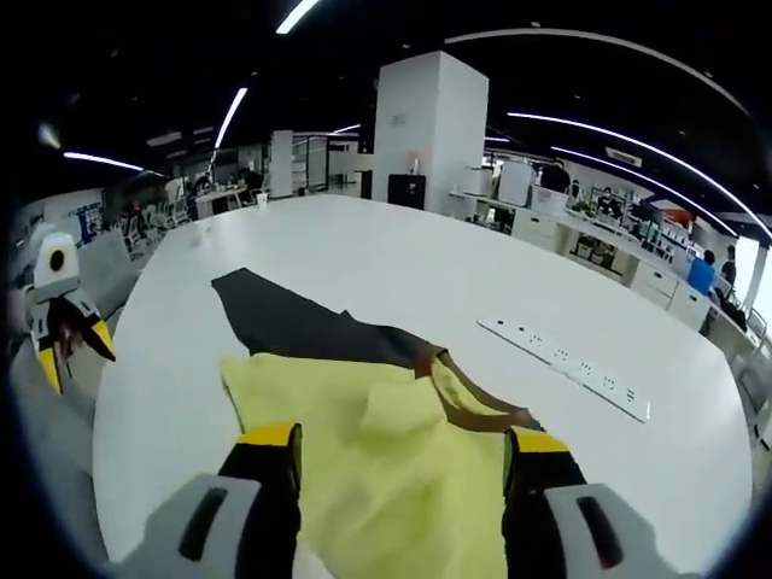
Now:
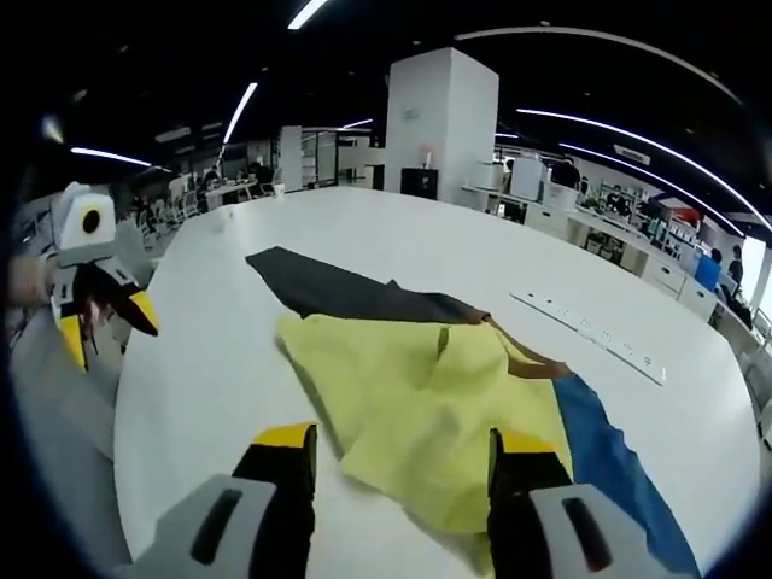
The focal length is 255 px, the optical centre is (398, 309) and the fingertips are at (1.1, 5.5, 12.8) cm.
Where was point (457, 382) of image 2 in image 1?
[384, 445]
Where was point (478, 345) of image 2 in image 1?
[409, 407]
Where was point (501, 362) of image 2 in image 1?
[438, 420]
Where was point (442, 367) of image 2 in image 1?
[367, 426]
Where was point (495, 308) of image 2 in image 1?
[456, 340]
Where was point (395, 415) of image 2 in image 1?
[319, 471]
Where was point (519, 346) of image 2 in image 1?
[475, 390]
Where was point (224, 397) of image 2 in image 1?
[175, 435]
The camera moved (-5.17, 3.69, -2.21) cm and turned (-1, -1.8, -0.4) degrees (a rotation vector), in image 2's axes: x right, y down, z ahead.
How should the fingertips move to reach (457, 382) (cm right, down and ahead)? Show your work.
In image 1: (384, 445)
Lens distortion: too large to triangulate
Estimated depth ≈ 18.5 cm
Right of the camera ≈ 4.5 cm
Down from the camera ≈ 5.6 cm
From the fingertips = (right, down, depth) − fingertips = (4.5, 5.6, 18.5) − (1.1, 5.5, 12.8) = (3.4, 0.1, 5.7) cm
Would the fingertips close on that exact spot? no
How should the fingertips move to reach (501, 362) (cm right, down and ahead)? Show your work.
In image 1: (438, 420)
Lens distortion: too large to triangulate
Estimated depth ≈ 19.6 cm
Right of the camera ≈ 8.5 cm
Down from the camera ≈ 4.4 cm
From the fingertips = (right, down, depth) − fingertips = (8.5, 4.4, 19.6) − (1.1, 5.5, 12.8) = (7.4, -1.1, 6.8) cm
Would the fingertips close on that exact spot? no
